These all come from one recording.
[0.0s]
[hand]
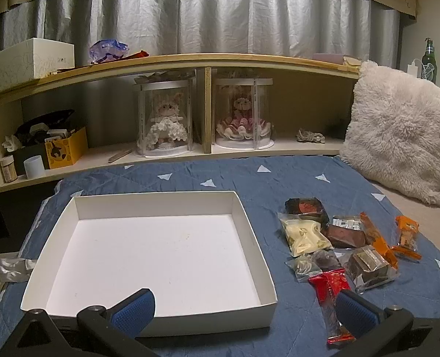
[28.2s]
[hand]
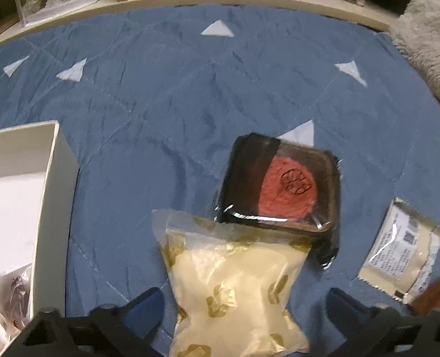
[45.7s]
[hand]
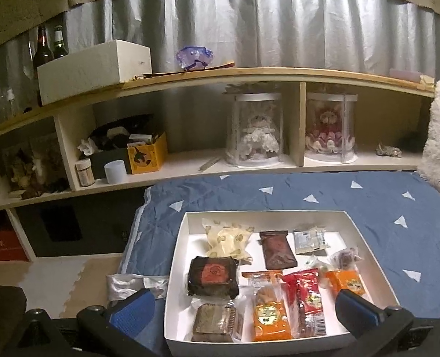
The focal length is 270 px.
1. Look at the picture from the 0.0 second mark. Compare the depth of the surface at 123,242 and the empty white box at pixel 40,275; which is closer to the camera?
the empty white box at pixel 40,275
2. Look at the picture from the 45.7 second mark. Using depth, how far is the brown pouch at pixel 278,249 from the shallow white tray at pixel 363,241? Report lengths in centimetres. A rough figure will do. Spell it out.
fifteen centimetres
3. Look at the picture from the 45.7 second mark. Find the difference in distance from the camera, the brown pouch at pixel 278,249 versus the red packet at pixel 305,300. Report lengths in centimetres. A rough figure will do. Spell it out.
thirteen centimetres
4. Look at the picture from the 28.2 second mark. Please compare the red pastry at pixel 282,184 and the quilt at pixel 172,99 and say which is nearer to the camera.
the red pastry
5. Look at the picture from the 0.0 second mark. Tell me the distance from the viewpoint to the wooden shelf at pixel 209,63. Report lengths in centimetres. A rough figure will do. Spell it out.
sixty-eight centimetres
